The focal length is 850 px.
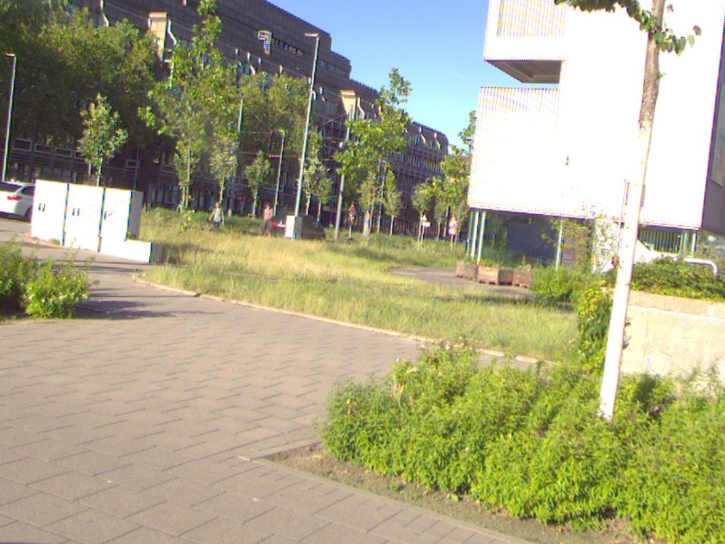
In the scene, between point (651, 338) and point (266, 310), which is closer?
point (651, 338)

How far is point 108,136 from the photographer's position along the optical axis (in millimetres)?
42437

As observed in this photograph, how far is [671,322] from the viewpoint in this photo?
867 centimetres

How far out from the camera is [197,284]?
12382 millimetres

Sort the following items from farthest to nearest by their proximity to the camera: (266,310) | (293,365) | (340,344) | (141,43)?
1. (141,43)
2. (266,310)
3. (340,344)
4. (293,365)

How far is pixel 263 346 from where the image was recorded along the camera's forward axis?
27.9 ft

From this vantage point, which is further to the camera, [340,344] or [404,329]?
[404,329]

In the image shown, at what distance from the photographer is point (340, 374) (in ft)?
24.7

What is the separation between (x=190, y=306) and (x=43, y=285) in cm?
255

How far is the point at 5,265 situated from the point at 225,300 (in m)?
3.39

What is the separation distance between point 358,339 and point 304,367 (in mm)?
1980

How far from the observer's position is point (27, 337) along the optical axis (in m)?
7.71

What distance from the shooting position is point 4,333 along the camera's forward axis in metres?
7.75

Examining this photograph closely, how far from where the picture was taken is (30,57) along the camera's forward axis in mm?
71615

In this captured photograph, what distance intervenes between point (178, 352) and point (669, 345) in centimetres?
489

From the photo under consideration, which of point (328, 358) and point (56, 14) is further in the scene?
point (56, 14)

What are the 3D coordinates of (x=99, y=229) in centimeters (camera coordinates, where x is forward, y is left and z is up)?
(1936, 590, 93)

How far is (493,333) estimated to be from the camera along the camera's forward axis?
1023 cm

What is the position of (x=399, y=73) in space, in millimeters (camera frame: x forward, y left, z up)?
(37635, -1641, 8492)

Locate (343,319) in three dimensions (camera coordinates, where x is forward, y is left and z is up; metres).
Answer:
(10.96, 0.23, -0.58)

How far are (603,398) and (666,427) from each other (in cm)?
98

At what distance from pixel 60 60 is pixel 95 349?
2821 inches

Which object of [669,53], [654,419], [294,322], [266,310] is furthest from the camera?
[266,310]
